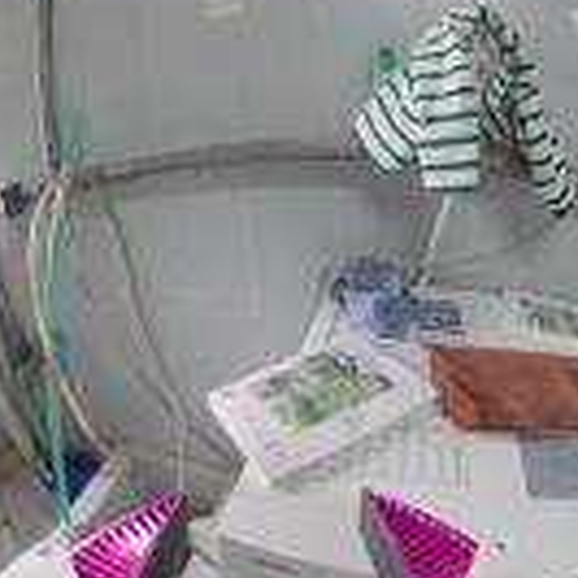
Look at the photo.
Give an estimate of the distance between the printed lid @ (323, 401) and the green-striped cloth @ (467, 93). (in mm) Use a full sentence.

The straight-line distance between the printed lid @ (323, 401) and the green-striped cloth @ (467, 93) is 448 millimetres.

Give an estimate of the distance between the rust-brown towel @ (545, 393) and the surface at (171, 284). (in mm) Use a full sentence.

The straight-line distance between the rust-brown towel @ (545, 393) and the surface at (171, 284) is 855 millimetres.

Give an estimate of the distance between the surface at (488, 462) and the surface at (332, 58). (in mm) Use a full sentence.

The straight-line distance between the surface at (488, 462) and the surface at (332, 58) is 720 millimetres.

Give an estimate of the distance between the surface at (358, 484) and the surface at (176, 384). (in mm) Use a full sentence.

The straight-line distance between the surface at (358, 484) and the surface at (176, 384) is 882 millimetres.

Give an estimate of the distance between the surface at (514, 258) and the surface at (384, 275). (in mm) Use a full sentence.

The straight-line distance between the surface at (514, 258) and the surface at (384, 275) is 293 millimetres.

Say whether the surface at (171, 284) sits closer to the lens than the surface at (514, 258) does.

No

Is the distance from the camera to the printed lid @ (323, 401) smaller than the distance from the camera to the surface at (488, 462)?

No

